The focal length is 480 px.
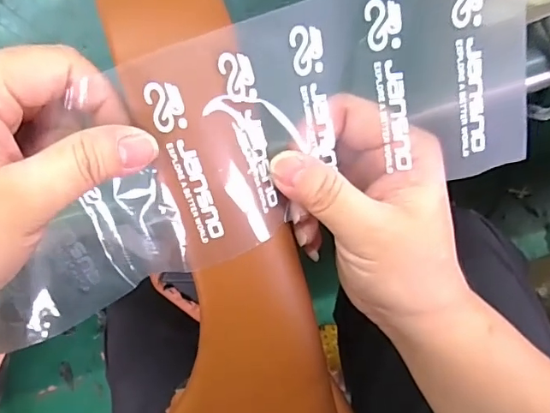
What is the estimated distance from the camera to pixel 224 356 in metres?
0.248

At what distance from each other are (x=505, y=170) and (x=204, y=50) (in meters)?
1.049

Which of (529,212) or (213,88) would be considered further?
(529,212)

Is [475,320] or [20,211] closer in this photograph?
[20,211]

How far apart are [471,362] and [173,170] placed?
0.172 meters

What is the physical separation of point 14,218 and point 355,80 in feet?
0.491

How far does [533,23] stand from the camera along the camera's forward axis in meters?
0.396

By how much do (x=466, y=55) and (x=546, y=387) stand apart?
16.4cm

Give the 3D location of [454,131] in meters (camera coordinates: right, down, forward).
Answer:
(0.075, -0.030, 0.224)

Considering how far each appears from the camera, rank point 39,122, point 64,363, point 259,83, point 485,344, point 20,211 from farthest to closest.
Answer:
point 64,363 → point 485,344 → point 259,83 → point 39,122 → point 20,211

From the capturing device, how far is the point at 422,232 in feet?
0.734

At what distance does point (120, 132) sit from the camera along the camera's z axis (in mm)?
180

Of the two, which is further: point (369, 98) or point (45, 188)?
point (369, 98)

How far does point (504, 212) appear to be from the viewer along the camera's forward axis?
110.4cm

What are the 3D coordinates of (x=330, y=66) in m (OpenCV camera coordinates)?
(0.021, -0.057, 0.218)

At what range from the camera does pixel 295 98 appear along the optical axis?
0.218 m

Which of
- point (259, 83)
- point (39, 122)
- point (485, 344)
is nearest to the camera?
point (39, 122)

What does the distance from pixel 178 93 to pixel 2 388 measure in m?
1.130

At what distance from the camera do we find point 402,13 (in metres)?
0.213

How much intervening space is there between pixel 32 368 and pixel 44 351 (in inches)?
2.08

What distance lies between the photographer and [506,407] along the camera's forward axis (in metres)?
0.244

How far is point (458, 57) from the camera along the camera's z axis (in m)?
0.217

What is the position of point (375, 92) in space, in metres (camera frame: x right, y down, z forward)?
(0.040, -0.046, 0.221)
